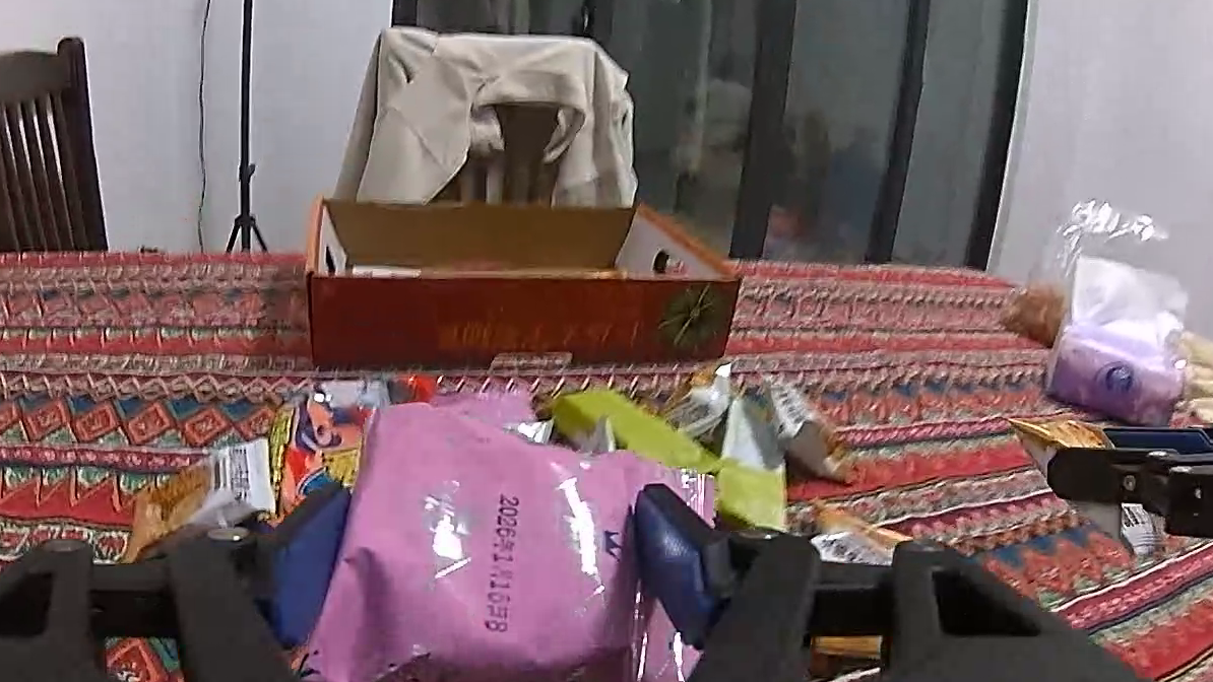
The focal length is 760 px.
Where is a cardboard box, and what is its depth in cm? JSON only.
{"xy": [403, 285], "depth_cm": 52.0}
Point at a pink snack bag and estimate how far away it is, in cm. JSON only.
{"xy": [489, 574], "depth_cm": 12.3}
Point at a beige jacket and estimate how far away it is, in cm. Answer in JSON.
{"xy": [432, 88], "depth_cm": 136.3}
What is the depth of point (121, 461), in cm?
39.2
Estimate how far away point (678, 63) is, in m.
2.194
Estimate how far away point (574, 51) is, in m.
1.387
